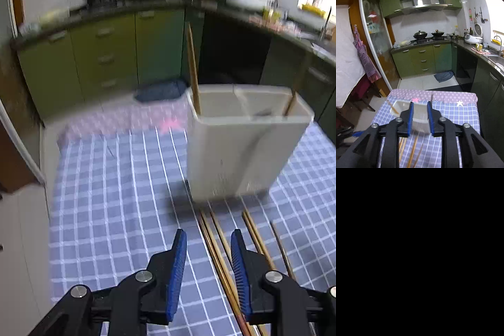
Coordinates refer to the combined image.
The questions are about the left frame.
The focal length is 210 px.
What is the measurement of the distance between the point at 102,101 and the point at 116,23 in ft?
2.199

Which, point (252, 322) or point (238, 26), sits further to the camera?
point (238, 26)

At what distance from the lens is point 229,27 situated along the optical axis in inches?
40.86

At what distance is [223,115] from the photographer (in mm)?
256

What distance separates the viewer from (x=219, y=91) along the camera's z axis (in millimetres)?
233

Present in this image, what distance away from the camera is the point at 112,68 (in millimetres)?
1534

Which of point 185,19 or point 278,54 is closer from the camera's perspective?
point 278,54

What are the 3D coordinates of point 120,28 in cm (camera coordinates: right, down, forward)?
(-39.0, -100.1, 128.9)

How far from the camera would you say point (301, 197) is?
0.314m

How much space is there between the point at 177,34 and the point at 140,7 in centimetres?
40.5

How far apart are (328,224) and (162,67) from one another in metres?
1.767

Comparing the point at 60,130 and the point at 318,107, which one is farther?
the point at 60,130

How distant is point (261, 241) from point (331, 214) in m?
0.155

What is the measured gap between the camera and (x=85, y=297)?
66 millimetres

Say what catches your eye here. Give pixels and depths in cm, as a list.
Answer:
- white utensil caddy [241,143]: 22.3 cm
- checked tablecloth [112,199]: 33.0 cm

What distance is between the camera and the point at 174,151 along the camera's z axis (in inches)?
15.28

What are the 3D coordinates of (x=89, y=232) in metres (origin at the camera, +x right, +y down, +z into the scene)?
(-0.121, 0.093, 0.295)

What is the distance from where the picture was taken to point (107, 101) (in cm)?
174.9
